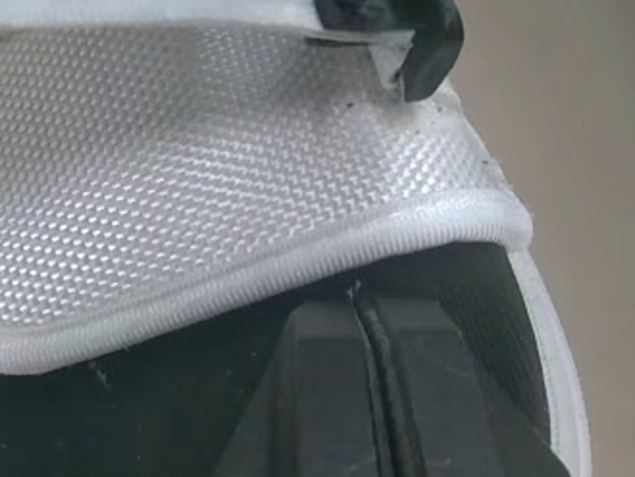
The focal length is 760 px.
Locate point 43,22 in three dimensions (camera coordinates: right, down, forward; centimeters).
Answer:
(-2.3, -1.8, 6.5)

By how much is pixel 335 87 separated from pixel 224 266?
28 millimetres

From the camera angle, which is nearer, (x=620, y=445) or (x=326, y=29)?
(x=326, y=29)

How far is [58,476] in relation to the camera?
100 mm

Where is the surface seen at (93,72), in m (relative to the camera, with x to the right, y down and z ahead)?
(-0.029, -0.022, 0.098)

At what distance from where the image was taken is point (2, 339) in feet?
0.328

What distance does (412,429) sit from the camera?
6.2cm

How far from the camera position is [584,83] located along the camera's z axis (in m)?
0.146

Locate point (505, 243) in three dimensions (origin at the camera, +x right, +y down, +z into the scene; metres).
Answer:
(0.024, 0.001, 0.098)

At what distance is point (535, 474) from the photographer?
6.2 centimetres

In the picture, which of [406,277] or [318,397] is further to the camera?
[406,277]

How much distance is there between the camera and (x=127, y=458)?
0.320ft

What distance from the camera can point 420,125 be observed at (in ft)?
0.324

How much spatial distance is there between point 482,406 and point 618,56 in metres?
0.103

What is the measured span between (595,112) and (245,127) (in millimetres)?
74

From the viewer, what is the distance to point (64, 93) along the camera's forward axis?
108 mm

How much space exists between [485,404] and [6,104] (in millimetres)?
83

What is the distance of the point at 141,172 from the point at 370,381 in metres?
0.049

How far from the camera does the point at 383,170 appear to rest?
0.312 feet

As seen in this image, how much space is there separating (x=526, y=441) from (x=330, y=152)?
4.5 centimetres

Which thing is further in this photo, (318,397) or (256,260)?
(256,260)
